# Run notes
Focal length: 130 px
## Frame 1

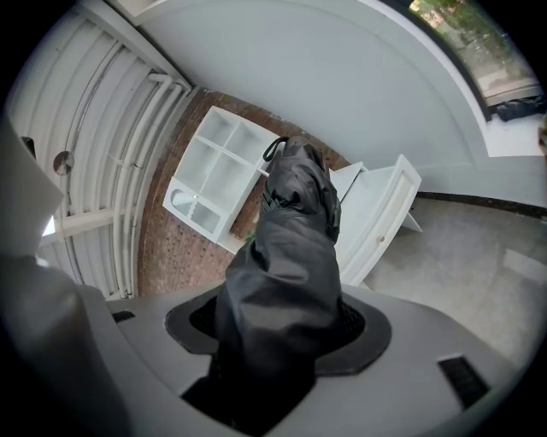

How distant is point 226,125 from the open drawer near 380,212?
Around 149.0 centimetres.
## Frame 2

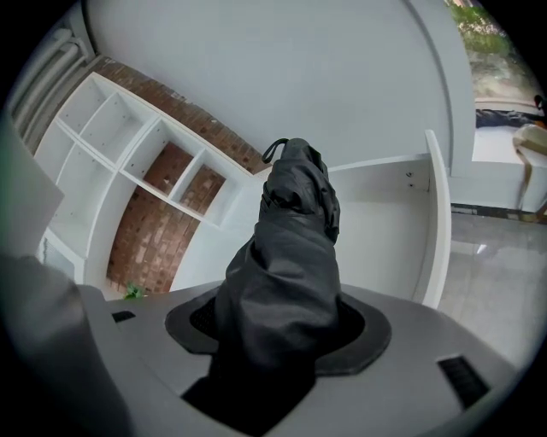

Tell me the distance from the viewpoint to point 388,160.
Somewhere near 17.8 centimetres.
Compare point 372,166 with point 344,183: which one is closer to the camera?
It looks like point 372,166 is nearer.
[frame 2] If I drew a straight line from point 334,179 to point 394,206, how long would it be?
They're about 14.9 centimetres apart.
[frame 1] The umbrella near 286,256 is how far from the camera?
That's 8.5 centimetres.
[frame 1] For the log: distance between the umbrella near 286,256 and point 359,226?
approx 47.0 centimetres
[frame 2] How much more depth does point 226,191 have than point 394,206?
56.1 centimetres more distance.
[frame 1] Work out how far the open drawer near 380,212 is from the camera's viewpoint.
37.8 centimetres.
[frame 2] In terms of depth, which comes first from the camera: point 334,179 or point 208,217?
Point 334,179.
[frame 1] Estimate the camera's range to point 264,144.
Estimated at 115.1 centimetres.
